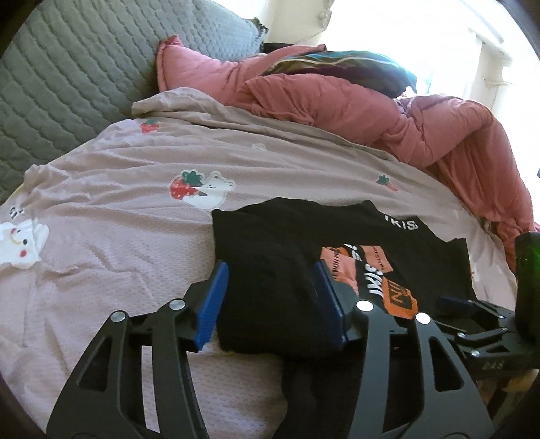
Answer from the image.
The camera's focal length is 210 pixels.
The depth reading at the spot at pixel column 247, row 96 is 481 millimeters.
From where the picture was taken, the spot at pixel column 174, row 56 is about 476 millimeters away.
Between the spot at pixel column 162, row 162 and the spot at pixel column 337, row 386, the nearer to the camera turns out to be the spot at pixel column 337, row 386.
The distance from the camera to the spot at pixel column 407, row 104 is 511 millimeters.
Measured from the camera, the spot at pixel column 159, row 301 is 150 millimeters away.
